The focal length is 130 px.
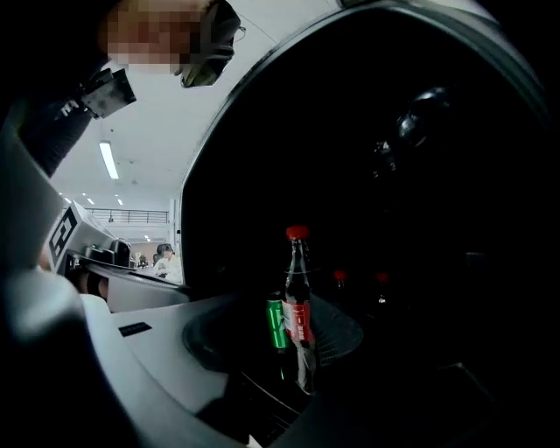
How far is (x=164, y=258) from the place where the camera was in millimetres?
1897

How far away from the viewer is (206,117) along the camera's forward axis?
152.2 centimetres

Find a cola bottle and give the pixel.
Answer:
(297, 306)

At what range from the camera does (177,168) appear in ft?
7.900

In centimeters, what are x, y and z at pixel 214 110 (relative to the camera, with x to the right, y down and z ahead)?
(-97.0, -162.8, 145.4)

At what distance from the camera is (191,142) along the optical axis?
74.18 inches

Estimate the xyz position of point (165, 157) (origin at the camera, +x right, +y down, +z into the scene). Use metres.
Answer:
(-2.315, -1.313, 1.974)

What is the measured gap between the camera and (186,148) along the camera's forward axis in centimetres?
198.1

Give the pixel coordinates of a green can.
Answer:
(276, 324)

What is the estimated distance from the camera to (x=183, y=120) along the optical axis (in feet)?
4.665

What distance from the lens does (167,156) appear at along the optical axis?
1975 mm

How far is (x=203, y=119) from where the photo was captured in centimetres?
153.7
